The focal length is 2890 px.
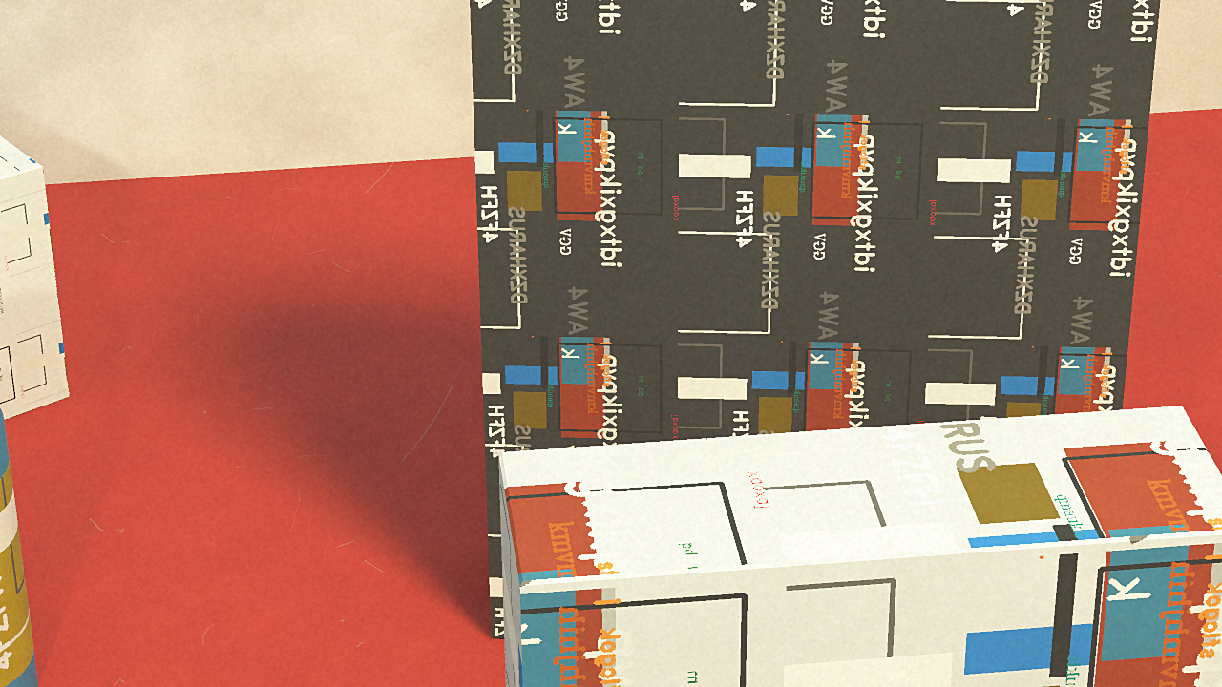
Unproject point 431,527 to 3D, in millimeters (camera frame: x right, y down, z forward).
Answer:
(-65, 66, 1046)

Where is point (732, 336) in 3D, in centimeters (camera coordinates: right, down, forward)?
(3.9, -0.2, 92.1)

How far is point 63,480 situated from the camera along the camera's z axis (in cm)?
107.6

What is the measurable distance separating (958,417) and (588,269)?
0.425ft

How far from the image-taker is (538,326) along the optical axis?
0.92 m

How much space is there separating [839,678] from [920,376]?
25.8 centimetres

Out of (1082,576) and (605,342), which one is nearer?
(1082,576)

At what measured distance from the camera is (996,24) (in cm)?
86.4

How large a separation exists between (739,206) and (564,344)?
0.246ft

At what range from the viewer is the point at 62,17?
4.115 feet

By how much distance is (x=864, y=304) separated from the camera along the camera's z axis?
91.3 cm

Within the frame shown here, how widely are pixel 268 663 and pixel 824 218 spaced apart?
245 mm

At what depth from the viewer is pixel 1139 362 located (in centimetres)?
114.6

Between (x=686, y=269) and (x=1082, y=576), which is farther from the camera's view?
(x=686, y=269)

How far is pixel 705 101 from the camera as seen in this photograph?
88.1 cm

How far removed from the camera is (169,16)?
1261 mm

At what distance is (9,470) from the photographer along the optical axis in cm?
91.8

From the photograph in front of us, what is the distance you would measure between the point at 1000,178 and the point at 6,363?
41.5 cm

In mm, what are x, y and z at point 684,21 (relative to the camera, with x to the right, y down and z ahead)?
(22, -97, 869)

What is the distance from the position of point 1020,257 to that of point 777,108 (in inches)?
3.59
